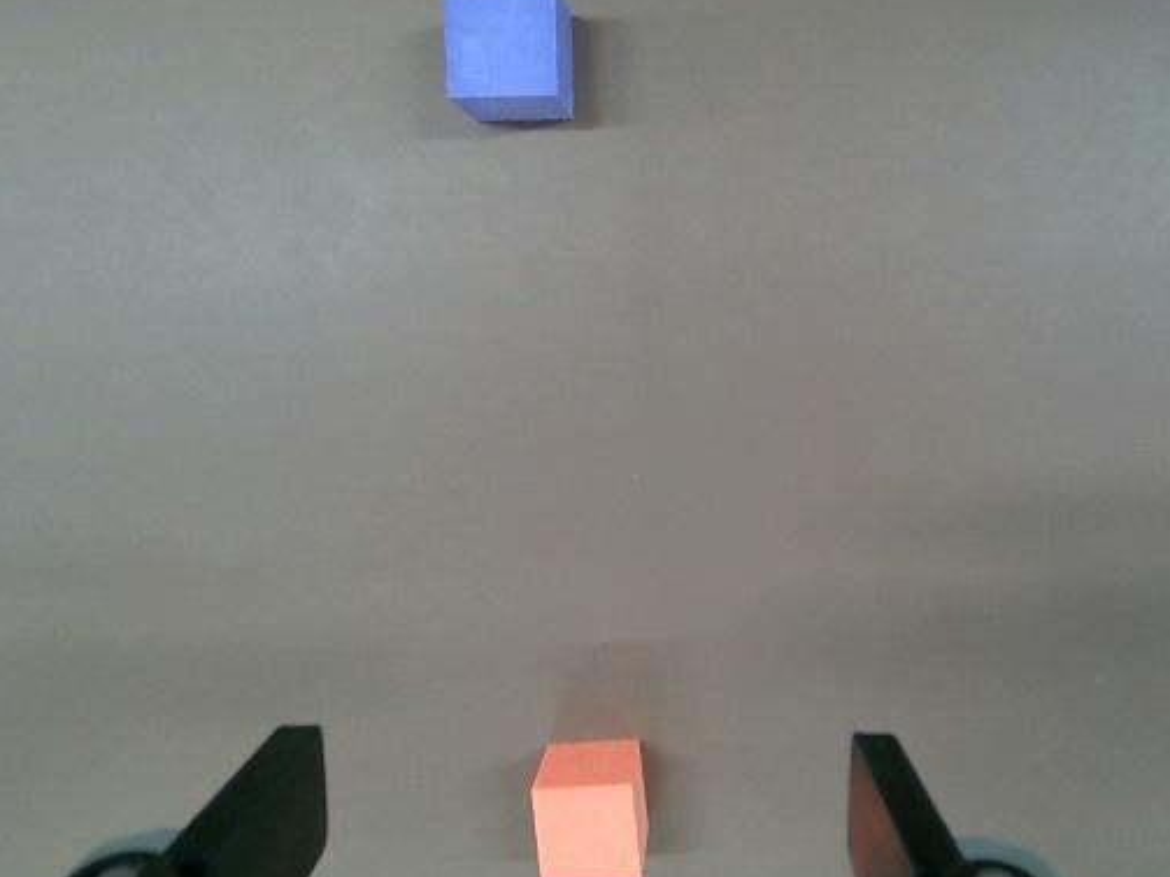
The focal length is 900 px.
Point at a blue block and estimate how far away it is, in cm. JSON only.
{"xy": [505, 29], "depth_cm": 47.1}
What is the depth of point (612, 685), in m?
0.576
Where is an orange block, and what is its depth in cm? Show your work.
Location: (589, 803)
Opposite edges: (533, 816), (645, 811)
Span in the image = √((645 − 533)² + (816 − 811)²) = 112 px
Actual span ≈ 6.6 cm
Depth = focal length × actual span ÷ span in the image = 900 × 6.6 ÷ 112 = 53.0 cm
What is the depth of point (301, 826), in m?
0.143
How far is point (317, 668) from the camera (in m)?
0.585
